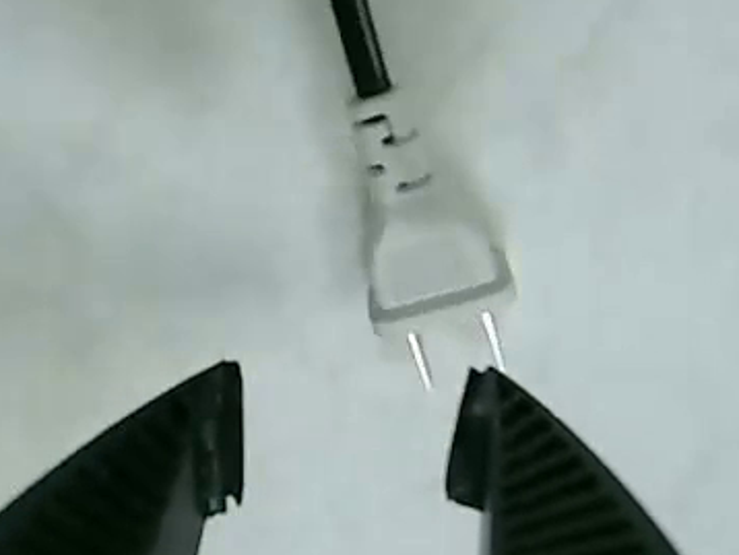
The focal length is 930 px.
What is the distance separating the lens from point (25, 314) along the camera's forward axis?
16.2cm

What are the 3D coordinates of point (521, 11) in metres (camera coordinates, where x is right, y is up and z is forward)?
(0.022, 0.040, 0.143)

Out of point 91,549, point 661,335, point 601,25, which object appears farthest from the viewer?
point 661,335

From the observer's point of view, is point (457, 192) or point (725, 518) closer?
point (457, 192)

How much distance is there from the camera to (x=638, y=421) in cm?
17.7

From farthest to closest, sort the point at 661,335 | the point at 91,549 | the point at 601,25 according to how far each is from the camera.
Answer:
the point at 661,335, the point at 601,25, the point at 91,549

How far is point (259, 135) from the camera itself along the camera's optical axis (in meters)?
0.149

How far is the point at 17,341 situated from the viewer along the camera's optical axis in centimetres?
16.5

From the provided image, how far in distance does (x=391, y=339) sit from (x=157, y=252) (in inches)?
1.73

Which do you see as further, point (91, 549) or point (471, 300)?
point (471, 300)

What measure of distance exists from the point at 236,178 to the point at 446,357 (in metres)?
0.050

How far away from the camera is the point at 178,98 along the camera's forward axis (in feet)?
0.479

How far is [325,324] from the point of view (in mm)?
166

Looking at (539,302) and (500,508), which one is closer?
(500,508)

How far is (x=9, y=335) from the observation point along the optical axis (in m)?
0.164

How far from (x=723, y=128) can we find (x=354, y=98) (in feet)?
0.189

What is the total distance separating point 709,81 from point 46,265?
11.1 centimetres

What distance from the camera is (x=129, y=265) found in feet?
0.521

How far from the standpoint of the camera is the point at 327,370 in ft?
0.558

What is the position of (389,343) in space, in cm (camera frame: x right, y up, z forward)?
(0.3, -1.2, 16.8)

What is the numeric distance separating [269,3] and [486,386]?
65 millimetres

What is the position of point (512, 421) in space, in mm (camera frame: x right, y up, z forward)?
(18, -18, 118)

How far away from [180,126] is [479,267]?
0.180ft
